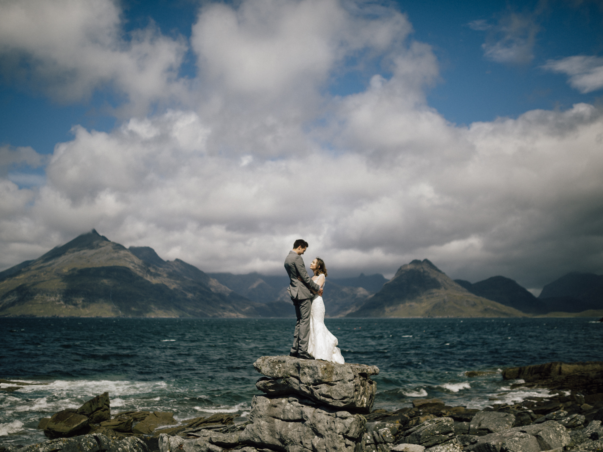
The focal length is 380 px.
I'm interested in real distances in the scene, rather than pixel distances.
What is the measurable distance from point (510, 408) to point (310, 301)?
18.7m

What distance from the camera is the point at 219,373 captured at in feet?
128

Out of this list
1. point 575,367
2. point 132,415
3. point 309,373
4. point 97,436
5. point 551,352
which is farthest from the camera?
point 551,352

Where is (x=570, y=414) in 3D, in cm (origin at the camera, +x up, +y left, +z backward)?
(-1046, -1493, -2112)

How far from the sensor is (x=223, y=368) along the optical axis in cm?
4266

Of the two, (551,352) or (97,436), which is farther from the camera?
(551,352)

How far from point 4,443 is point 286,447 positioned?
15.5 meters

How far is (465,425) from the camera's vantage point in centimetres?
1950

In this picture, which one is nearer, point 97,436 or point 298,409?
point 298,409

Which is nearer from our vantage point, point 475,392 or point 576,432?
point 576,432

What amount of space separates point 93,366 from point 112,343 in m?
32.2

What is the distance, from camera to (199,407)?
2661 centimetres

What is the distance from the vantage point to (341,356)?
13.6m

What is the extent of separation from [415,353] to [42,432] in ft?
168

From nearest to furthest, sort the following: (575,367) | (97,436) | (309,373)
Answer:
(309,373), (97,436), (575,367)

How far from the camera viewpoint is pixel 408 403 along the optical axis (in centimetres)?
2819

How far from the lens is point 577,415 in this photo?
1969 centimetres

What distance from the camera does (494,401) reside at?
28609 mm

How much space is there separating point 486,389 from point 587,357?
95.5ft

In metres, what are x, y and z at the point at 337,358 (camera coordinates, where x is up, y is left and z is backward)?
(-4.62, -1.23, -13.22)

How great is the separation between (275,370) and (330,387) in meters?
1.98

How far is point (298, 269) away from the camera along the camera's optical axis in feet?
42.1

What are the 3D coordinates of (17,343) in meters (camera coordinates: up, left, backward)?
(-20.54, 49.46, -66.44)
